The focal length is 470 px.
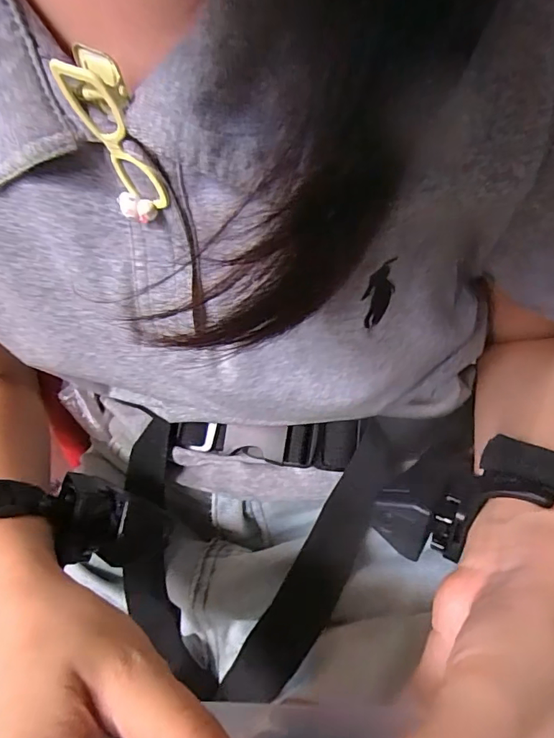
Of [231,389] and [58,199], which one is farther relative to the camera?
[231,389]

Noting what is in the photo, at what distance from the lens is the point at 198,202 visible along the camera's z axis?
0.175 metres

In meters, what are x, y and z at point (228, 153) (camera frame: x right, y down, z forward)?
(-0.015, -0.067, 0.145)

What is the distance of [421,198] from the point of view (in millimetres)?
158

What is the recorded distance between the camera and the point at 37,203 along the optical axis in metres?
0.192

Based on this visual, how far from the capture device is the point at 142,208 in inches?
6.99

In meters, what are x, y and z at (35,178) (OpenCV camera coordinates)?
(-0.097, -0.076, 0.187)

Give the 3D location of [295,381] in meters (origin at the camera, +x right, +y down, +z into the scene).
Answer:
(0.009, 0.006, 0.224)

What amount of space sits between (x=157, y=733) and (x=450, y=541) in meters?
0.166

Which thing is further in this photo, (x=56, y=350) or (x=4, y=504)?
(x=56, y=350)

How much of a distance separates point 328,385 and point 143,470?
5.18 inches

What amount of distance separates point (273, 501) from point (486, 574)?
123mm

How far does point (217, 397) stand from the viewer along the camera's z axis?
22.6 cm

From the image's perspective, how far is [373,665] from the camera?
24.7cm

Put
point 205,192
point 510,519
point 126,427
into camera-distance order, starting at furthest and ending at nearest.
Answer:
point 126,427
point 510,519
point 205,192

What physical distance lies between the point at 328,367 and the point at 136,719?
0.148 m

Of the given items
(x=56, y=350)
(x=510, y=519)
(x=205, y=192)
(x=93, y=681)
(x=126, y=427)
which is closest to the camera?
(x=93, y=681)

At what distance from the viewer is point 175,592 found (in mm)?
266

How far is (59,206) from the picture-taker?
0.192 m

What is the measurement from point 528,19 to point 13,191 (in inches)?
7.63

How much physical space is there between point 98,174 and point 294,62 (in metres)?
0.092

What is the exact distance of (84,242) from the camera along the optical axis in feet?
0.653

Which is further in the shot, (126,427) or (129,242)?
(126,427)
